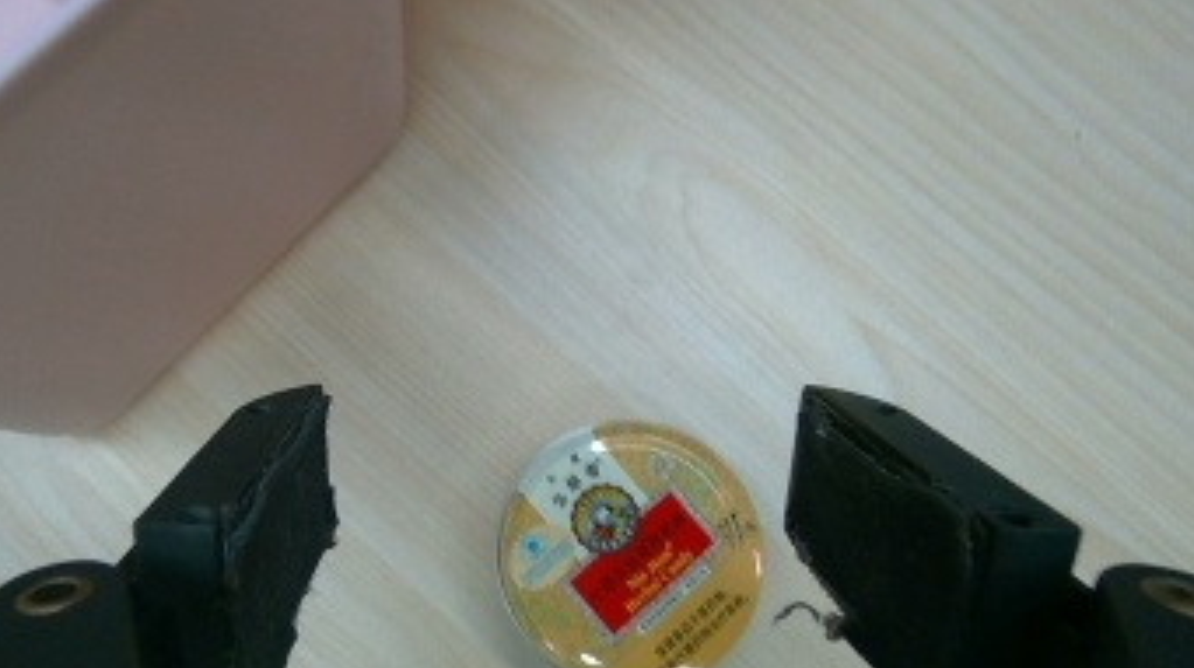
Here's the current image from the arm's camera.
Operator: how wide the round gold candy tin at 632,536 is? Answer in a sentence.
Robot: I'd put it at 0.07 m.
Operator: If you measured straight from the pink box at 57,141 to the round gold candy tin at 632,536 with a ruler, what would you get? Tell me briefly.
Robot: Around 0.15 m, point to point.
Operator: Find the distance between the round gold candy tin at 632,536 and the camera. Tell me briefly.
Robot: 0.20 m.
